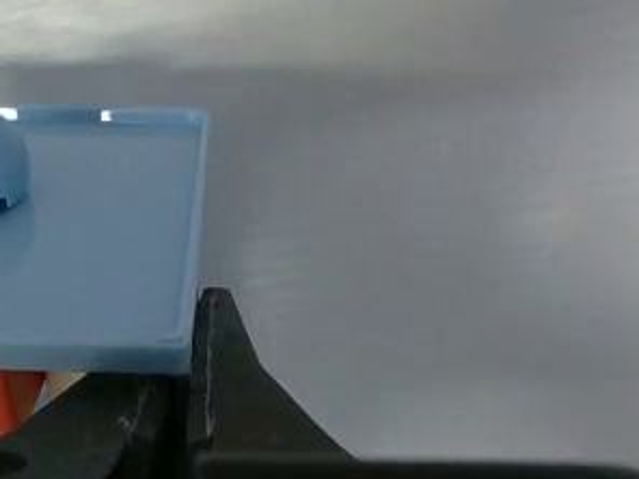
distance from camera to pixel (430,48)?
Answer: I'd estimate 194 mm.
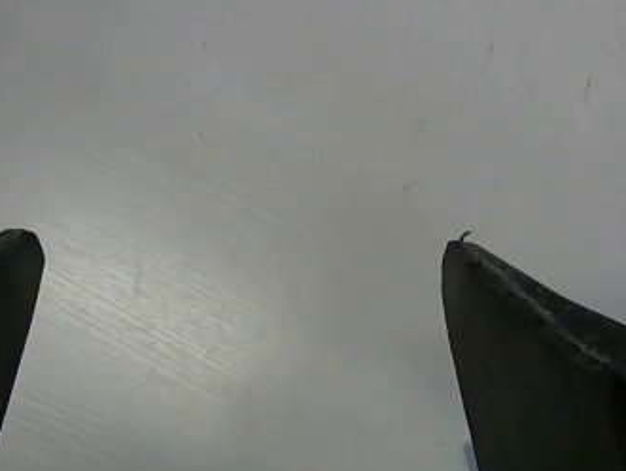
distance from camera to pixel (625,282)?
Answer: I'd estimate 427 mm.
